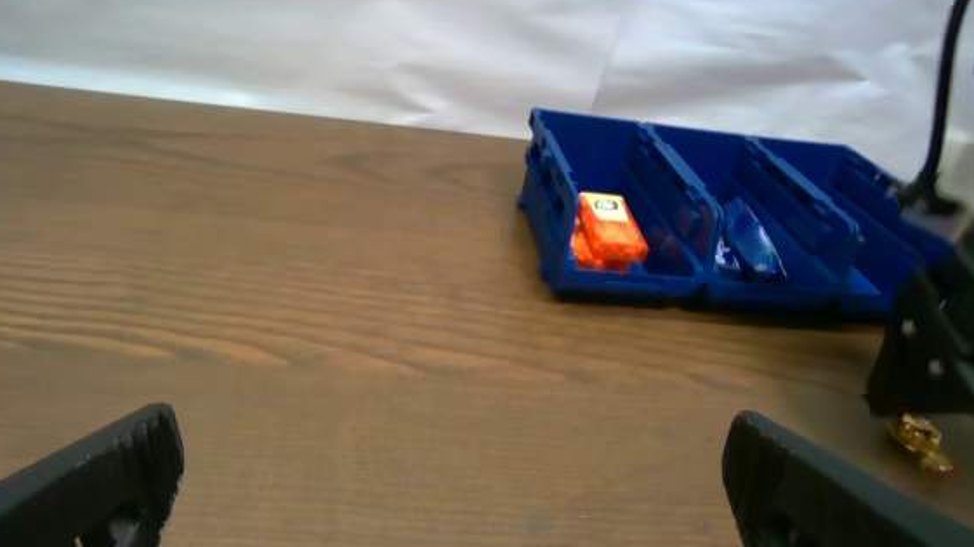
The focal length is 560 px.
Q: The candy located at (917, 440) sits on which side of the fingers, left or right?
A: right
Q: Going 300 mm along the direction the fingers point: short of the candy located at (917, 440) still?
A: nope
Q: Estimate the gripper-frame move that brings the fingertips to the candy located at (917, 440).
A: right 274 mm; down 178 mm; forward 177 mm
